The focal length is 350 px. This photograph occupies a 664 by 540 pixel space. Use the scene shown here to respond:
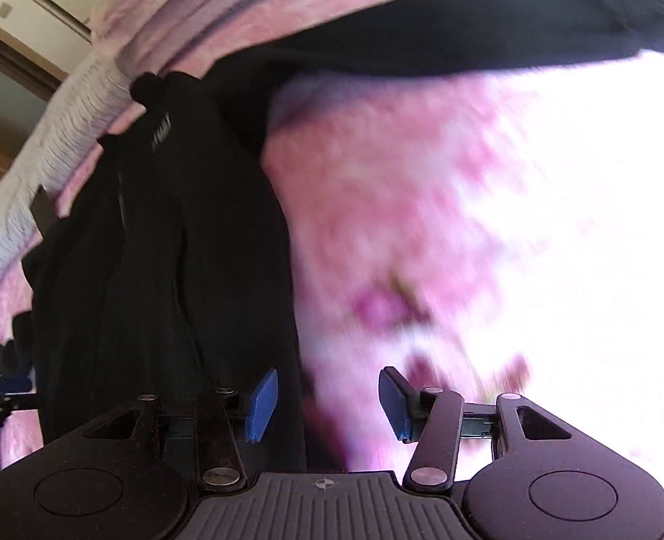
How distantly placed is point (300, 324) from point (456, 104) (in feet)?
0.59

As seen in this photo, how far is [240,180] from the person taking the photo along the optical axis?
0.833 feet

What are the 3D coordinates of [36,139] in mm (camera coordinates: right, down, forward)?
(-756, -358, 637)

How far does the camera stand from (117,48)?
1.686ft

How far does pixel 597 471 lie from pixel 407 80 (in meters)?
0.27

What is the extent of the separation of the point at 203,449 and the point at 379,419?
0.13 meters

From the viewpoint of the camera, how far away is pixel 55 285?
0.40m

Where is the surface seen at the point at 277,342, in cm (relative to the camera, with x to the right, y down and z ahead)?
(-3.1, 4.1, 19.8)

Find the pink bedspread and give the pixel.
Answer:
[444,226]

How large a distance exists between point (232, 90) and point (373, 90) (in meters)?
0.14

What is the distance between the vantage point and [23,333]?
455mm

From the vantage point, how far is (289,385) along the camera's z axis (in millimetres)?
182

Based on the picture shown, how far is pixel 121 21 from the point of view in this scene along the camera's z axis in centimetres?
47.8

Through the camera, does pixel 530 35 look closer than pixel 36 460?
No

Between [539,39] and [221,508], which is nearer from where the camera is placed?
[221,508]

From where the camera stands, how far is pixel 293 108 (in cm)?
28.9

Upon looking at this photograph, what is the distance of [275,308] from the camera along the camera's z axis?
8.26 inches

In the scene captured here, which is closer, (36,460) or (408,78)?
(36,460)
